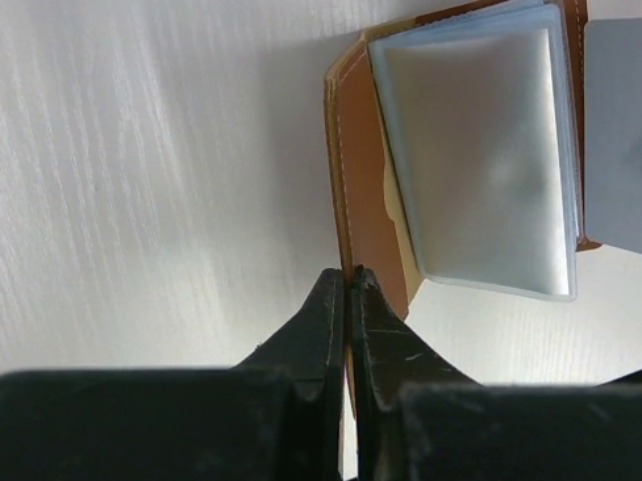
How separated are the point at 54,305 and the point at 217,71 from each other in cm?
9.6

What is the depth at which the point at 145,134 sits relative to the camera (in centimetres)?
16.8

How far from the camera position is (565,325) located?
10.25 inches

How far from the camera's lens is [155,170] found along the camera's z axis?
0.172 metres

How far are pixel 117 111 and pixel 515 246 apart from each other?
13.9 cm

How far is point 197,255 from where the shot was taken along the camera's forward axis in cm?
18.7

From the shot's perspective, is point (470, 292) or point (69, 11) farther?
point (470, 292)

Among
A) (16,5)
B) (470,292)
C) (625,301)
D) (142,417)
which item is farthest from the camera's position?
(625,301)

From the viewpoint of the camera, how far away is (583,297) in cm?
25.8

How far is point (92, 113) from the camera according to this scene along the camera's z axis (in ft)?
0.528

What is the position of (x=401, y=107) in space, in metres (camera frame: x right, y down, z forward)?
(0.028, -0.046, 0.175)

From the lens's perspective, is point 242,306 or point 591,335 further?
point 591,335

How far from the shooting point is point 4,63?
14.9 cm

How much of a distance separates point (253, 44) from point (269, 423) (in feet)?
0.510

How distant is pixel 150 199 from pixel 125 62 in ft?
0.146

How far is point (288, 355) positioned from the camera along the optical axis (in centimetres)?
8.5

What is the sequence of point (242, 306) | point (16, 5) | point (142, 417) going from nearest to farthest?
point (142, 417) < point (16, 5) < point (242, 306)

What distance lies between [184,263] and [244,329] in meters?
0.036

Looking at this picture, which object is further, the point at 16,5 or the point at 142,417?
the point at 16,5

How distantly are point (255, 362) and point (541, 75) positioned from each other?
0.403 feet

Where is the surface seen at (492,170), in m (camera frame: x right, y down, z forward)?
(0.057, -0.023, 0.167)

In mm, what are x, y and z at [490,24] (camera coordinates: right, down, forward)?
(53, -68, 155)

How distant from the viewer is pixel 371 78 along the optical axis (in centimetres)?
17.5
